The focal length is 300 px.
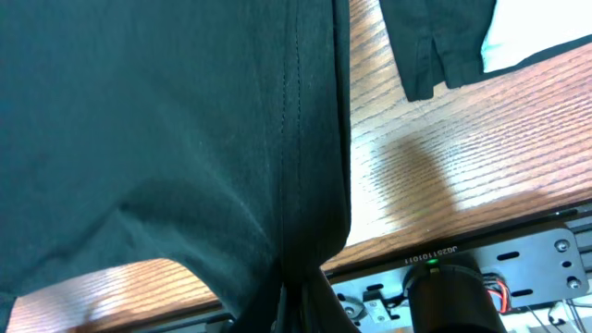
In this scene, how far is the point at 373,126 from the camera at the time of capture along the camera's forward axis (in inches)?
9.70

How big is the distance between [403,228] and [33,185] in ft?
1.315

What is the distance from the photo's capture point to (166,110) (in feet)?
0.866

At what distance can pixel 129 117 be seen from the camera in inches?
10.89

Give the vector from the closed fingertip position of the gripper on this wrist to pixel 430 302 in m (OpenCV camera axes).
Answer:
(0.099, 0.063, 0.118)

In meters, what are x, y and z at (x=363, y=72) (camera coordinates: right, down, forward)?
(0.054, -0.072, 0.232)

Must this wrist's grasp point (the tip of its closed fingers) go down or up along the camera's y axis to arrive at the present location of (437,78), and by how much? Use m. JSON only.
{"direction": "up", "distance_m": 0.098}

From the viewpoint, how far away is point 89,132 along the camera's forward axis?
294 mm

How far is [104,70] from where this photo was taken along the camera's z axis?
264mm

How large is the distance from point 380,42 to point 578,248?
0.234 meters

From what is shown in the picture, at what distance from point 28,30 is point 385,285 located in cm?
36.8

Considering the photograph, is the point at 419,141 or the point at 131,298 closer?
the point at 419,141

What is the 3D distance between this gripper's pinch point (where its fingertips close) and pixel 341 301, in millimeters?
238

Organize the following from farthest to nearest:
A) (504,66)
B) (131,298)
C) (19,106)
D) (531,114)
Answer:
(131,298) → (19,106) → (531,114) → (504,66)

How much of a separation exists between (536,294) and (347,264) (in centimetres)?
16.9

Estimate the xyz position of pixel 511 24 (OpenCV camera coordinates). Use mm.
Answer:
(138, -89, 188)

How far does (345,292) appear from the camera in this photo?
0.981 ft

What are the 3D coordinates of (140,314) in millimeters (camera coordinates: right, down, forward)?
(-213, 208, 413)

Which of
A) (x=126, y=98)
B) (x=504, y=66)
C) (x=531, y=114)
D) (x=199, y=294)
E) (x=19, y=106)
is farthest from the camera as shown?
(x=199, y=294)

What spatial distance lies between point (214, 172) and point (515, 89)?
0.249 m

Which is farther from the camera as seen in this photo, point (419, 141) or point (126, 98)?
point (126, 98)

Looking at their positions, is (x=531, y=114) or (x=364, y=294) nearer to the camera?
(x=531, y=114)

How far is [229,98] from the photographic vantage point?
239mm

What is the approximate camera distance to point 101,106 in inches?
11.00

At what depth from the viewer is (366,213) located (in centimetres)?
27.9

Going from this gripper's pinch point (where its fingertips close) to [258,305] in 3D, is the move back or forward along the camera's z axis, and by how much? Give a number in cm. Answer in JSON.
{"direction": "back", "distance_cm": 3.2}

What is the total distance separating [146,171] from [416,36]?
0.266 meters
